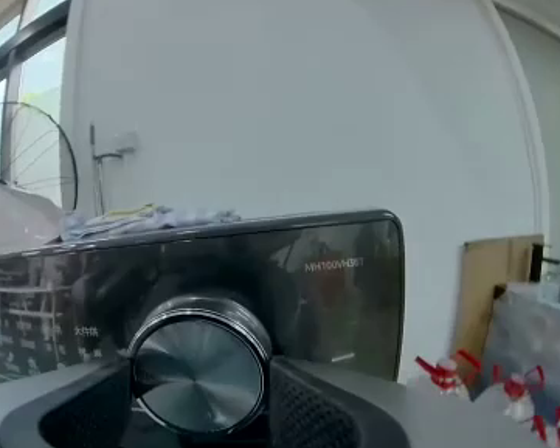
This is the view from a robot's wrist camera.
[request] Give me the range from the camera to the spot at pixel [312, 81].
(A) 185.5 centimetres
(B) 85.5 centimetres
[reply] B
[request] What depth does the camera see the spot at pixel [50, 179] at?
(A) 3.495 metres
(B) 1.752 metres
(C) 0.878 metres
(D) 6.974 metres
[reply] C
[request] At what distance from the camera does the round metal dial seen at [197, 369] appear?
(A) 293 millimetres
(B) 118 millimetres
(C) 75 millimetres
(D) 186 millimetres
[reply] C
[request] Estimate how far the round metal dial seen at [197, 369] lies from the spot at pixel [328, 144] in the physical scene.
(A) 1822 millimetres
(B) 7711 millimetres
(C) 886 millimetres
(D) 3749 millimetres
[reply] C
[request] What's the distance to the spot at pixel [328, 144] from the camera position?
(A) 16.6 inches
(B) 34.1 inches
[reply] B
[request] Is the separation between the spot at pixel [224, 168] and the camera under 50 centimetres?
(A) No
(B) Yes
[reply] A
